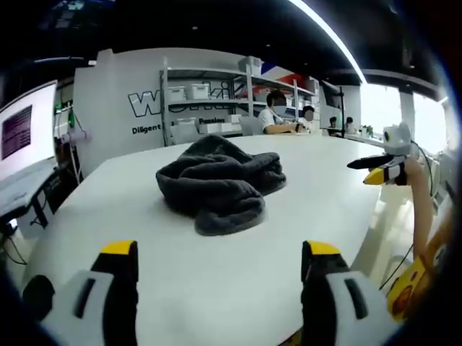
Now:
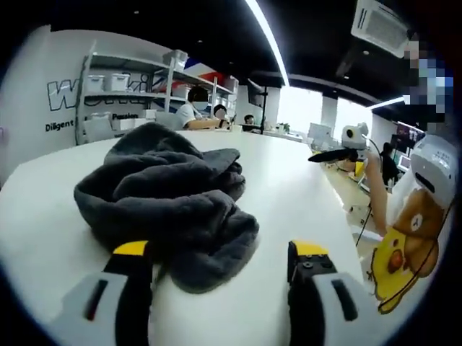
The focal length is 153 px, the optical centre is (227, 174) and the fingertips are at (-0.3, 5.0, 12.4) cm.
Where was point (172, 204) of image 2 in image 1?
[204, 183]
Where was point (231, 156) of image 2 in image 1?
[266, 159]
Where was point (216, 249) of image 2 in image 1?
[225, 215]
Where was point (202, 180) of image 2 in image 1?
[233, 173]
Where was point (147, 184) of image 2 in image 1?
[197, 172]
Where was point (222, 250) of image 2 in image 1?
[228, 216]
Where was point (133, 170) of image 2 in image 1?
[192, 165]
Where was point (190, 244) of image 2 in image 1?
[209, 206]
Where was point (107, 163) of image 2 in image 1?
[177, 161]
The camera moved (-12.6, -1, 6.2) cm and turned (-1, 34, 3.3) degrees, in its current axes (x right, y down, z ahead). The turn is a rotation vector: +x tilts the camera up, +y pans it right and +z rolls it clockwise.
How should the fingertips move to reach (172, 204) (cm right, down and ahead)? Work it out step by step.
In image 1: (204, 183)
Lens distortion: small
With the camera's turn undone = (204, 183) rotated by (1, -34, -3.3) degrees = (88, 188)
Disparity in x = 88 - 172 = -84 px
Pixels from centre = 88 - 227 = -139 px
Depth = (focal length * move right - pixels from centre * move ahead) / disparity = (153 * (-12.6) - (-139) * 6.2) / (-84) = (-1927.8 - (-861.8)) / (-84) = -1066 / (-84) = 12.7 cm
Right of the camera ~ -4.8 cm
Down from the camera ~ 2.7 cm
Offset = (right, down, depth) - fingertips = (-4.8, 2.7, 12.7) - (-0.3, 5.0, 12.4) = (-4.5, -2.3, 0.3) cm
Is that point where the fingertips would close? no
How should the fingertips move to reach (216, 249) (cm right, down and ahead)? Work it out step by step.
In image 1: (225, 215)
Lens distortion: small
With the camera's turn undone = (225, 215) rotated by (1, -34, -3.3) degrees = (124, 223)
Disparity in x = 124 - 216 = -92 px
Pixels from centre = 124 - 227 = -103 px
Depth = (focal length * move right - pixels from centre * move ahead) / disparity = (153 * (-12.6) - (-103) * 6.2) / (-92) = (-1927.8 - (-638.6)) / (-92) = -1289.2 / (-92) = 14.0 cm
Right of the camera ~ -1.1 cm
Down from the camera ~ 7.6 cm
Offset = (right, down, depth) - fingertips = (-1.1, 7.6, 14.0) - (-0.3, 5.0, 12.4) = (-0.8, 2.6, 1.6) cm
Is that point where the fingertips would close? no
